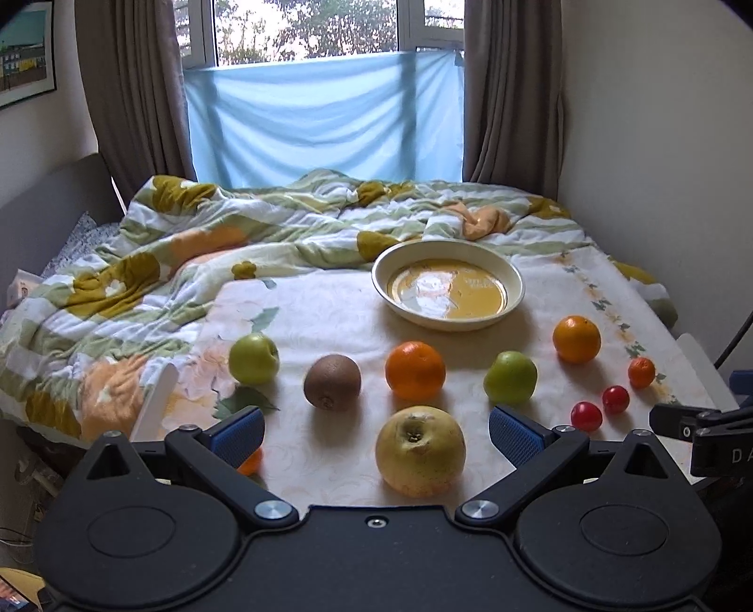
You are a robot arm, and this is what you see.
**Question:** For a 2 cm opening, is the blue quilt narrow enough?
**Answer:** I can't spot any blue quilt.

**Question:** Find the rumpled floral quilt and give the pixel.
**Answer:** (188, 245)

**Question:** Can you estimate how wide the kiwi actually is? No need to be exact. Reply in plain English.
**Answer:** About 5 cm across.

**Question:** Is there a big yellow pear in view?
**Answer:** Yes

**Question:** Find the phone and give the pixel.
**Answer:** I can't spot any phone.

